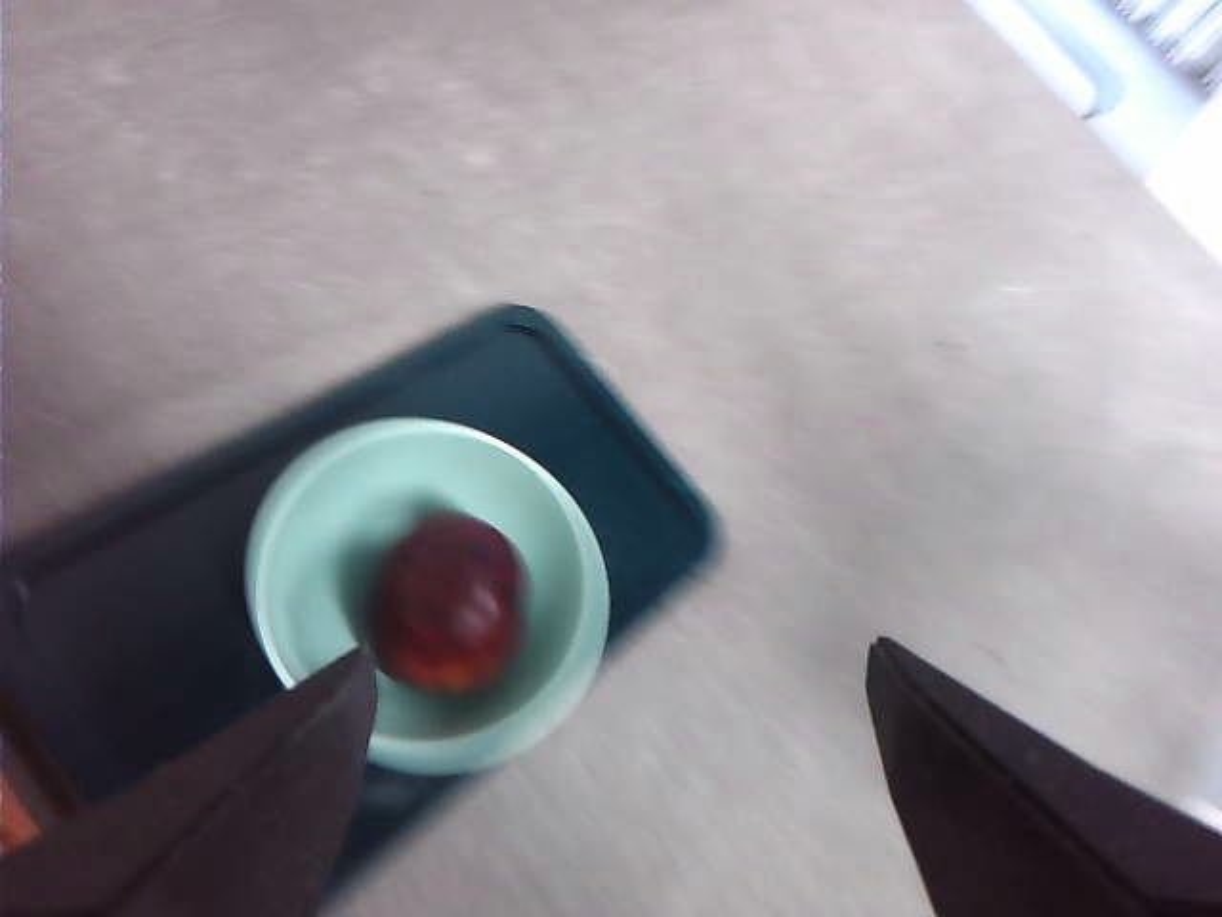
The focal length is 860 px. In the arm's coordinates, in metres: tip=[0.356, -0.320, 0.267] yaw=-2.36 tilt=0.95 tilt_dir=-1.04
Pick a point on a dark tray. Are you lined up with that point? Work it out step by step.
Dark tray: at (128, 650)
Going straight down, the gripper lands at: (420, 871)
Gap right in the image ≈ -0.112 m
Gap up in the image ≈ 0.067 m
Image right, in the arm's axes = (cos(yaw), sin(yaw)) = (cos(-2.36), sin(-2.36)) = (-0.710, -0.704)
Image up, in the arm's axes = (-sin(yaw), cos(yaw)) = (0.704, -0.710)
Move = gap right × image right + gap up × image up = -0.112 × (-0.710, -0.704) + 0.067 × (0.704, -0.710) = (0.127, 0.031) m
Goal = tip + move = (0.356, -0.320) + (0.127, 0.031) = (0.483, -0.289) m
Length of the move = √(0.127² + 0.031²) = 0.131 m
Lined up (within 0.02 m)? 0.131 ≥ 0.02, so no
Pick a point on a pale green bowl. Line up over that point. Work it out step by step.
Pale green bowl: at (358, 488)
Going straight down, the gripper lands at: (420, 871)
Gap right in the image ≈ -0.044 m
Gap up in the image ≈ 0.131 m
Image right, in the arm's axes = (cos(yaw), sin(yaw)) = (cos(-2.36), sin(-2.36)) = (-0.710, -0.704)
Image up, in the arm's axes = (-sin(yaw), cos(yaw)) = (0.704, -0.710)
Move = gap right × image right + gap up × image up = -0.044 × (-0.710, -0.704) + 0.131 × (0.704, -0.710) = (0.123, -0.062) m
Goal = tip + move = (0.356, -0.320) + (0.123, -0.062) = (0.479, -0.382) m
Length of the move = √(0.123² + (-0.062)²) = 0.138 m
Lined up already (within 0.02 m)? 0.138 ≥ 0.02, so no
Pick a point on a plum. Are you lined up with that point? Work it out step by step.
Plum: at (447, 583)
Going straight down, the gripper lands at: (420, 871)
Gap right in the image ≈ -0.007 m, after correcting for the viewing angle (in raw pixels, the point is right of the landing spot)
Gap up in the image ≈ 0.088 m
Image right, in the arm's axes = (cos(yaw), sin(yaw)) = (cos(-2.36), sin(-2.36)) = (-0.710, -0.704)
Image up, in the arm's axes = (-sin(yaw), cos(yaw)) = (0.704, -0.710)
Move = gap right × image right + gap up × image up = -0.007 × (-0.710, -0.704) + 0.088 × (0.704, -0.710) = (0.067, -0.058) m
Goal = tip + move = (0.356, -0.320) + (0.067, -0.058) = (0.423, -0.378) m
Length of the move = √(0.067² + (-0.058)²) = 0.089 m
Lined up (within 0.02 m)? 0.089 ≥ 0.02, so no
